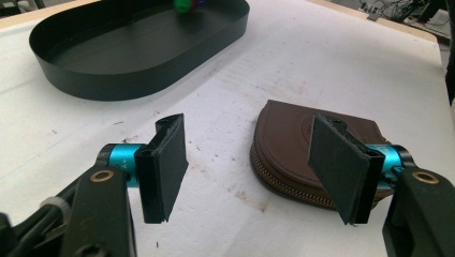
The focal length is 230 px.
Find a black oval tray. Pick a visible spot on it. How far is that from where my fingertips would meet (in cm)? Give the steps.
Where the fingertips would meet: pixel (247, 143), depth: about 11.4 cm
Black oval tray: pixel (116, 48), depth: about 27.9 cm
Forward = object depth - fingertip depth = 27.9 - 11.4 = 16.5 cm
Right of the fingertips: about -14.3 cm
Down from the fingertips: about -10.4 cm
Distance = sqrt(forward^2 + right^2 + down^2) = sqrt(16.5^2 + (-14.3)^2 + (-10.4)^2) = 24.2 cm
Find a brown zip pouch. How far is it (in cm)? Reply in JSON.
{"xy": [280, 148], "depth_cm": 16.9}
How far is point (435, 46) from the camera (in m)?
0.41
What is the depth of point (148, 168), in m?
0.07
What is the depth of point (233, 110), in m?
0.23
